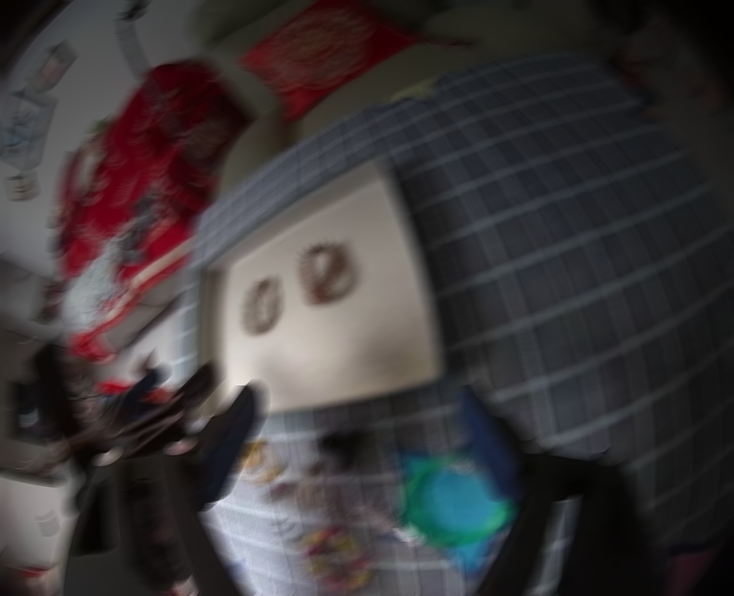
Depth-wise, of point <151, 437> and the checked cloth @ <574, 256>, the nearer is point <151, 437>.
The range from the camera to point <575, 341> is 15.7 centimetres.
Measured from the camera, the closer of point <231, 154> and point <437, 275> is point <437, 275>.
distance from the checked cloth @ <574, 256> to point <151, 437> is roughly 31.5 centimetres
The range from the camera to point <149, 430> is 13.0 centimetres.
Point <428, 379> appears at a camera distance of 17.0 centimetres.
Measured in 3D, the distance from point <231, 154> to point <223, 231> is 40.4 centimetres.
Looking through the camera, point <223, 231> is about 42.7 centimetres away.
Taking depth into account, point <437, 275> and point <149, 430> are 24.1 centimetres apart.
